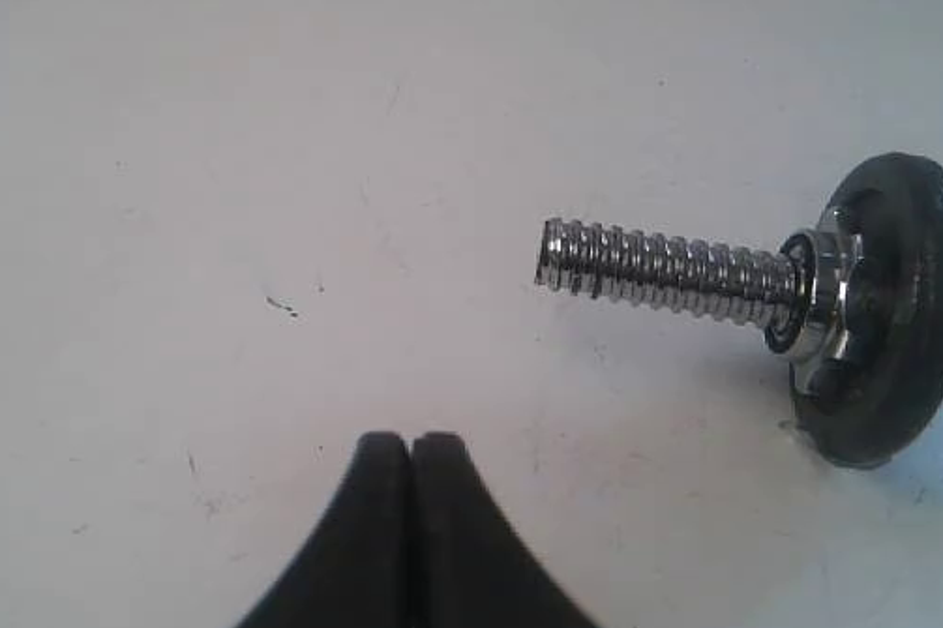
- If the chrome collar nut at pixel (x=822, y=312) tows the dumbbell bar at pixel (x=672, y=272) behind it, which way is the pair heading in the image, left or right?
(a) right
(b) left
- (a)
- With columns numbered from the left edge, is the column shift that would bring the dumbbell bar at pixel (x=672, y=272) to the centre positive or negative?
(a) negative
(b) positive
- (a)
